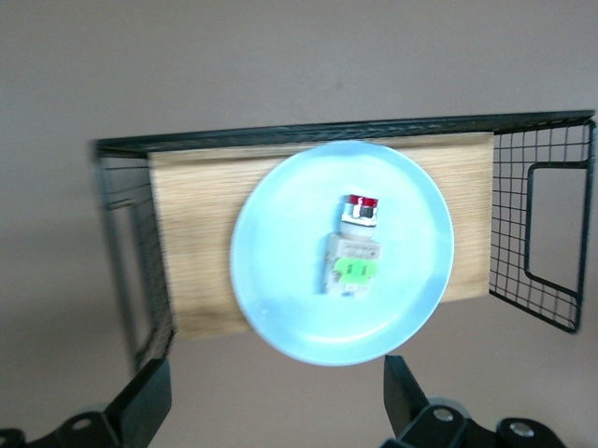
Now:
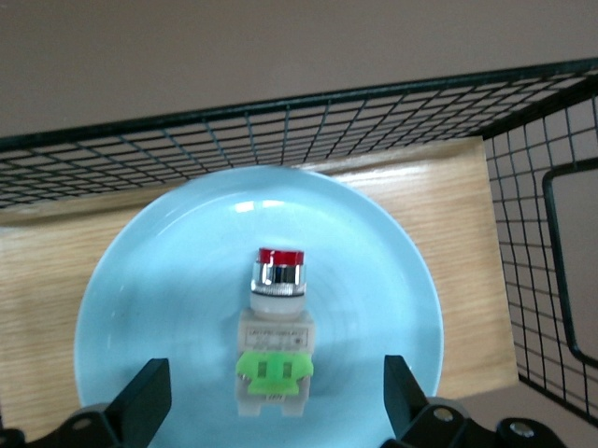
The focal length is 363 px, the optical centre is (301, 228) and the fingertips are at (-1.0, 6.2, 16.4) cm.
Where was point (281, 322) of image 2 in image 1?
[363, 241]
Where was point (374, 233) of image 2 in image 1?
[419, 191]
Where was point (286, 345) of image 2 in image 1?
[365, 256]
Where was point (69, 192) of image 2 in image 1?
[224, 146]
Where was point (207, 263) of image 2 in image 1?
[311, 200]
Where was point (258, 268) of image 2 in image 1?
[349, 206]
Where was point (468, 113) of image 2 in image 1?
[490, 124]
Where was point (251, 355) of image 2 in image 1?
[344, 260]
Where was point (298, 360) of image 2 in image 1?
[370, 265]
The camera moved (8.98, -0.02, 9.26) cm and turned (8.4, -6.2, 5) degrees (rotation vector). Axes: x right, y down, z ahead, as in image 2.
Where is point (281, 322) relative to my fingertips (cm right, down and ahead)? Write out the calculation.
Same point in image 1: (363, 241)
Lens distortion: small
Corrected for the turn = (363, 241) rotated by (-8.4, 6.2, -5) degrees = (409, 288)
Disparity in x = 409 − 281 = 128 px
Pixels from centre = 409 − 301 = 108 px
Depth = (focal length × move right − pixels from centre × move ahead) ÷ disparity = (363 × 8.98 − 108 × 9.26) ÷ 128 = (3259.74 − 1000.08) ÷ 128 = 2259.66 ÷ 128 = 17.7 cm
Right of the camera = (x − centre x) × depth ÷ focal length = (281 − 301) × 17.7 ÷ 363 = -1.0 cm
Down from the camera = (y − centre y) × depth ÷ focal length = (322 − 228) × 17.7 ÷ 363 = 4.6 cm
Offset = (right, down, depth) − fingertips = (-1.0, 4.6, 17.7) − (-1.0, 6.2, 16.4) = (0.0, -1.6, 1.3) cm
If I closed now, would that point be between the fingertips? maybe
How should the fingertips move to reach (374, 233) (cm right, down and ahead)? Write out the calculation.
Same point in image 1: (419, 191)
Lens distortion: small
Corrected for the turn = (419, 191) rotated by (-8.4, 6.2, -5) degrees = (462, 232)
Disparity in x = 462 − 374 = 88 px
Pixels from centre = 462 − 301 = 161 px
Depth = (focal length × move right − pixels from centre × move ahead) ÷ disparity = (363 × 8.98 − 161 × 9.26) ÷ 88 = (3259.74 − 1490.86) ÷ 88 = 1768.88 ÷ 88 = 20.1 cm
Right of the camera = (x − centre x) × depth ÷ focal length = (374 − 301) × 20.1 ÷ 363 = 4.0 cm
Down from the camera = (y − centre y) × depth ÷ focal length = (233 − 228) × 20.1 ÷ 363 = 0.3 cm
Offset = (right, down, depth) − fingertips = (4.0, 0.3, 20.1) − (-1.0, 6.2, 16.4) = (5.0, -5.9, 3.7) cm
If I closed now, would that point be between the fingertips? no
